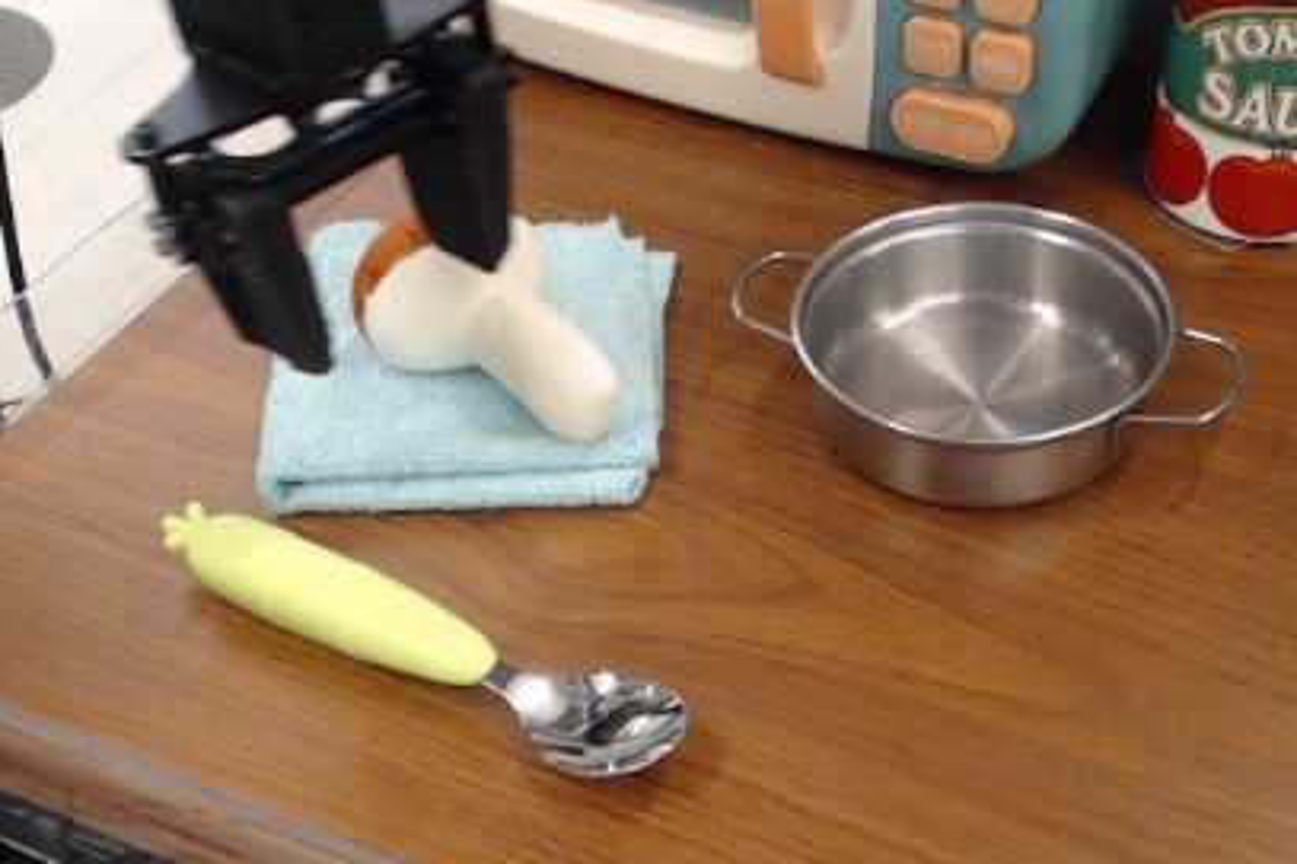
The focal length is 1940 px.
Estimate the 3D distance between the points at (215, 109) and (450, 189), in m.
0.073
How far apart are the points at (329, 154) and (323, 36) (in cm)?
3.0
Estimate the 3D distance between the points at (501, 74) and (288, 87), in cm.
5.7
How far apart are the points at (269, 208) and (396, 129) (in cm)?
4.5
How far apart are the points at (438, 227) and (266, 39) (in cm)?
8.2
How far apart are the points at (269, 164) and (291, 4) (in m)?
0.039
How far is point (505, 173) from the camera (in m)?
0.472
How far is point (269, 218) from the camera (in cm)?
42.2
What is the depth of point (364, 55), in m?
0.429
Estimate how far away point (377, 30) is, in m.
0.429
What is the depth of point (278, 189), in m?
0.433
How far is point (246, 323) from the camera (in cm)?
45.7
